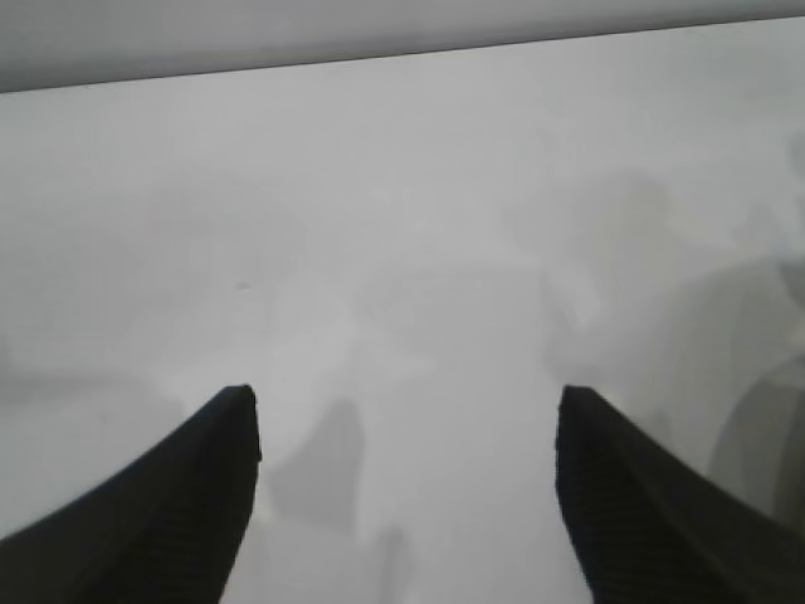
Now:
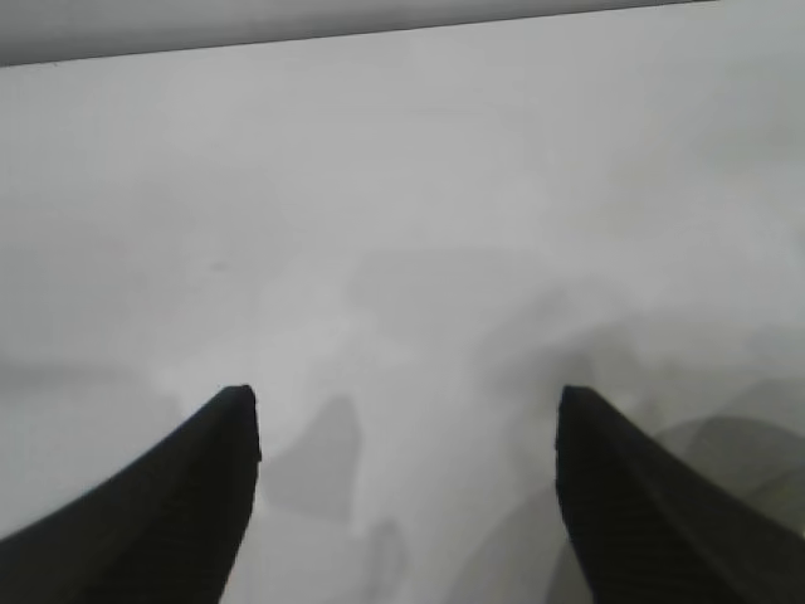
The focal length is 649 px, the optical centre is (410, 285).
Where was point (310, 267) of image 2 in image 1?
[315, 275]
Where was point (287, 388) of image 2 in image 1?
[292, 394]
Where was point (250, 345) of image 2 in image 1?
[256, 352]
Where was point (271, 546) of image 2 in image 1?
[275, 552]
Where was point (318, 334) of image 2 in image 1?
[324, 341]
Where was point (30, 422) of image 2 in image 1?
[40, 426]
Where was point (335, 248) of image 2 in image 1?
[340, 257]
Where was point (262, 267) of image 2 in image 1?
[268, 275]
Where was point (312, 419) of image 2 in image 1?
[317, 426]
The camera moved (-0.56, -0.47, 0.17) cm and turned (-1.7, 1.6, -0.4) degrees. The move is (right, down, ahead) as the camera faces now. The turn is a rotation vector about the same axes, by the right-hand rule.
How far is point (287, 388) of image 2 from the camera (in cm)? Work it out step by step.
Match in image 1: (292, 394)
Lens distortion: small
With the camera's turn undone = (292, 394) rotated by (1.7, -1.6, 0.4) degrees = (273, 374)
Shift in x = 273 - 287 = -14 px
Pixels from centre = 273 - 410 = -137 px
Depth = (focal length · move right - pixels from centre · move ahead) / shift = (649 · (-0.56) - (-137) · 0.17) / (-14) = (-363.44 - (-23.29)) / (-14) = -340.15 / (-14) = 24.3 cm
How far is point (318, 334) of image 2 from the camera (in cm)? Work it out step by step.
Match in image 1: (324, 341)
Lens distortion: small
With the camera's turn undone = (324, 341) rotated by (1.7, -1.6, 0.4) degrees = (305, 321)
Shift in x = 305 - 318 = -13 px
Pixels from centre = 305 - 410 = -105 px
Depth = (focal length · move right - pixels from centre · move ahead) / shift = (649 · (-0.56) - (-105) · 0.17) / (-13) = (-363.44 - (-17.85)) / (-13) = -345.59 / (-13) = 26.6 cm
